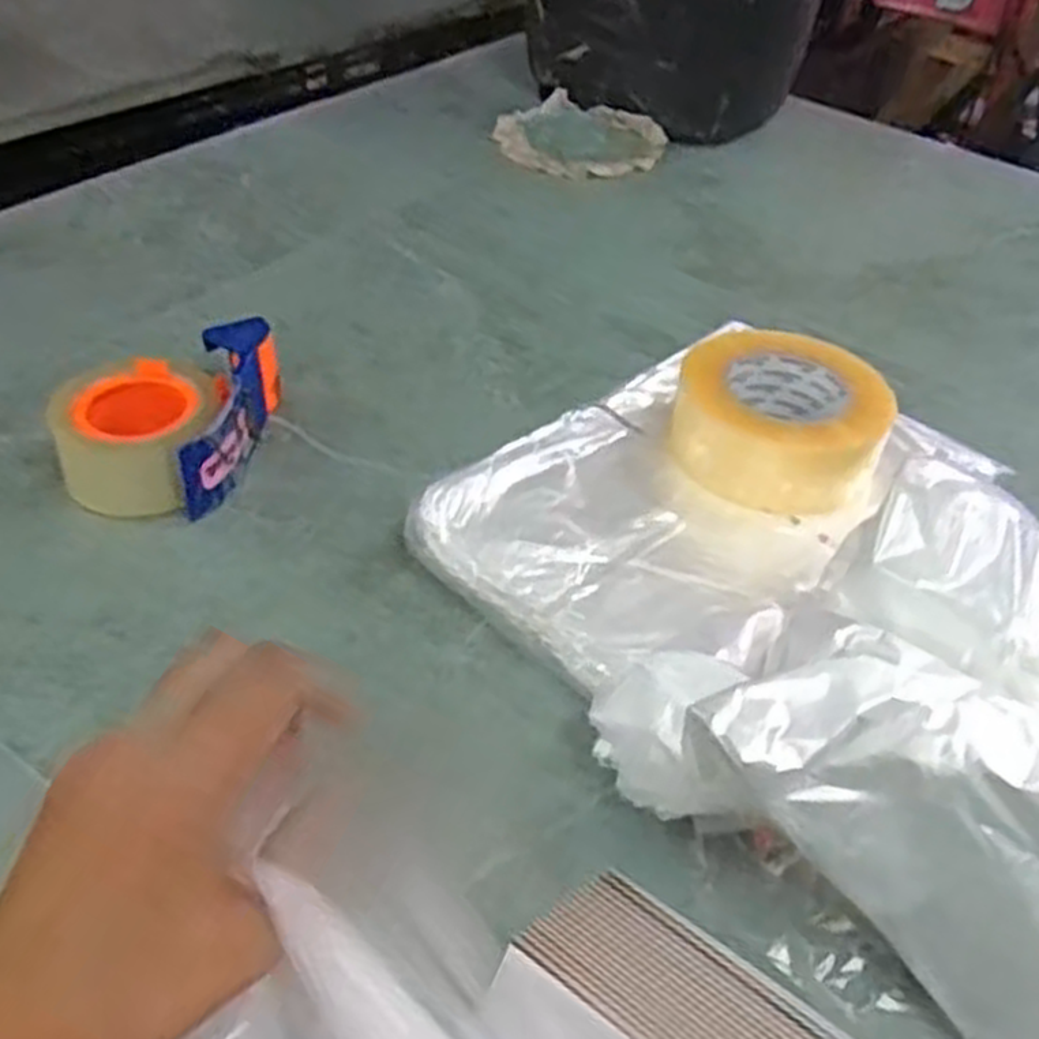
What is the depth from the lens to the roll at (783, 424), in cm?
67.4
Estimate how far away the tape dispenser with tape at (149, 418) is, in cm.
67.3
